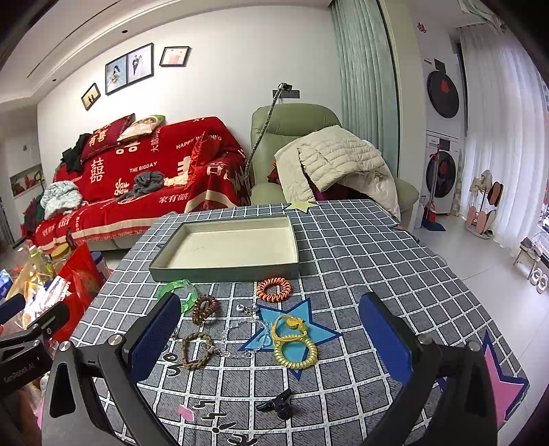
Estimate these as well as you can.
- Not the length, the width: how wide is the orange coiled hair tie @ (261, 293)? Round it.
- Approx. 6 cm.
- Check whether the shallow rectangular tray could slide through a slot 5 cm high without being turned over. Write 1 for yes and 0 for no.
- 1
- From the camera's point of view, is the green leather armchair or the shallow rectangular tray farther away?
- The green leather armchair.
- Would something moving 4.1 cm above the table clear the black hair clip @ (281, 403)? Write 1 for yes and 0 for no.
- 1
